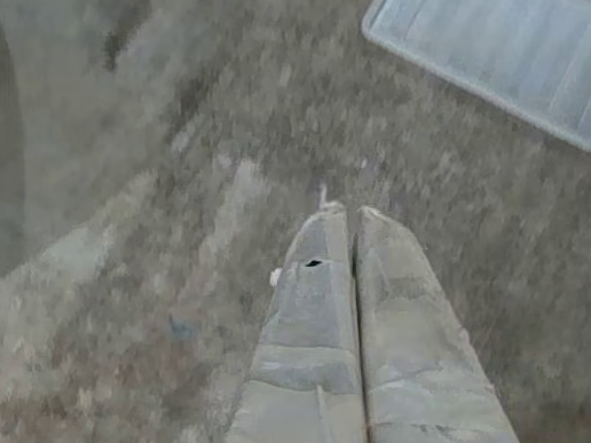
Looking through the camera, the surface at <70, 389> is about 64 cm away.
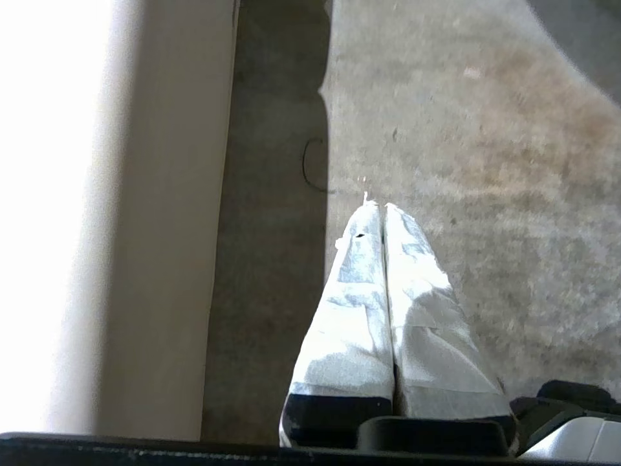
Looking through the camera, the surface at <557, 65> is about 68 cm away.
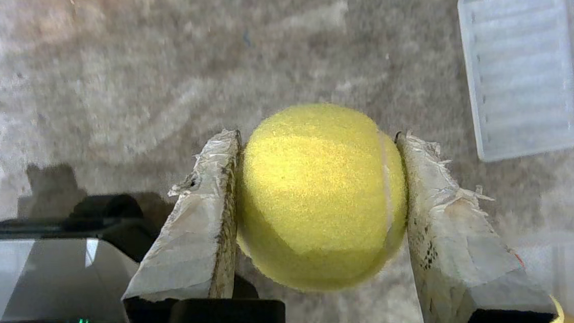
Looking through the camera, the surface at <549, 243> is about 54 cm away.
